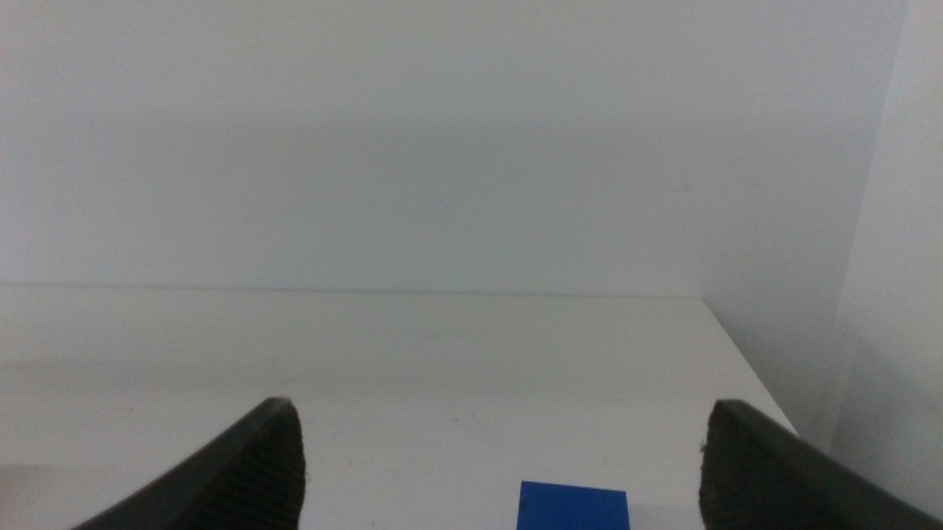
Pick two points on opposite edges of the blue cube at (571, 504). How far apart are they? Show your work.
Physical span ≈ 5.2 cm
Opposite edges: (519, 504), (626, 504)
Span in the image = 626 − 519 = 107 px
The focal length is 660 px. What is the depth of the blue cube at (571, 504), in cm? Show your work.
Depth = focal length × physical span ÷ span in the image = 660 × 5.2 ÷ 107 = 32.1 cm
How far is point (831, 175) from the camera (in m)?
0.612
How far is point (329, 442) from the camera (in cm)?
43.7
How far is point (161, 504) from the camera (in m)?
0.080
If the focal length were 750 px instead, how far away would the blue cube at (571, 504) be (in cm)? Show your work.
Depth = focal length × physical span ÷ span in the image = 750 × 5.2 ÷ 107 = 36.4 cm
